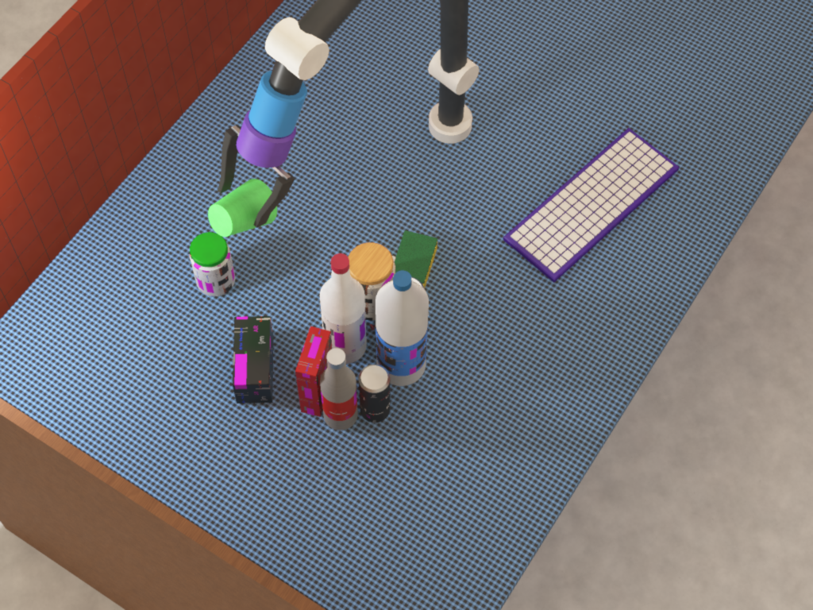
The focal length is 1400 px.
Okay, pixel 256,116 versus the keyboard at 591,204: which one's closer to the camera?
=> pixel 256,116
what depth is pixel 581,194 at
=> 2.67 metres
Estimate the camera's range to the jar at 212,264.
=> 2.47 metres
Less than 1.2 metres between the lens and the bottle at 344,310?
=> nope
